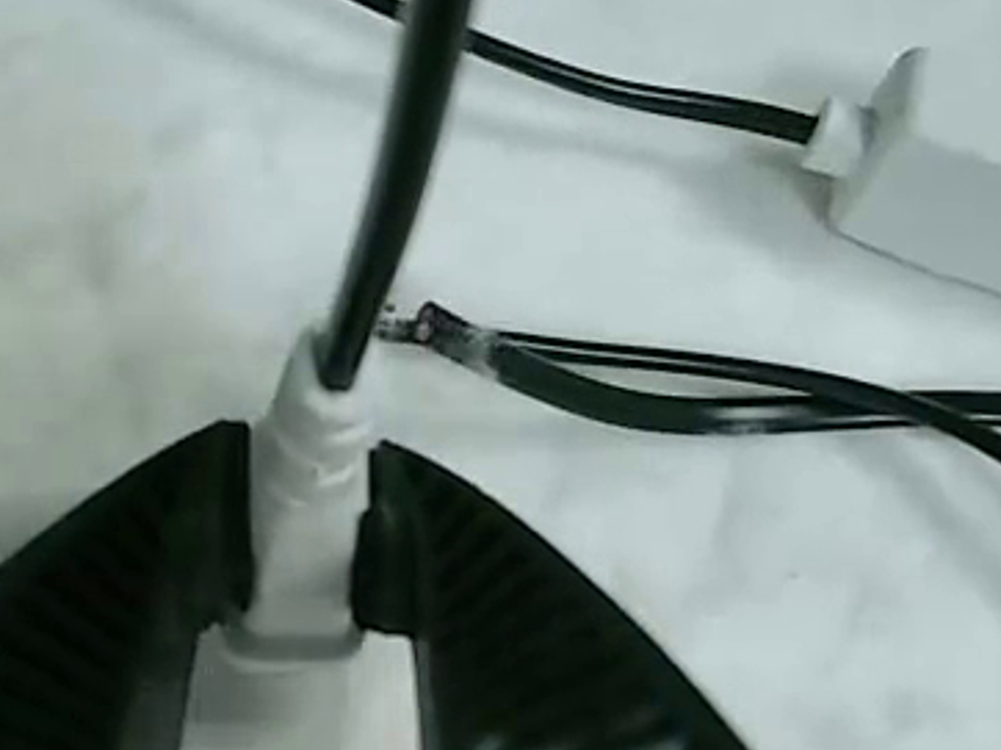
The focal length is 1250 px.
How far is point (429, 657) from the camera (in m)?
0.104
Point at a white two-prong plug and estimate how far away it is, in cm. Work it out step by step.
Location: (311, 433)
Endpoints: (249, 494), (365, 504)
Span in the image = √((365 − 249)² + (504 − 494)²) = 116 px
Physical span ≈ 1.2 cm
Distance = focal length × physical span ÷ span in the image = 1250 × 1.2 ÷ 116 = 12.9 cm
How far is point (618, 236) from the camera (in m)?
0.201
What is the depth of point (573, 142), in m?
0.212
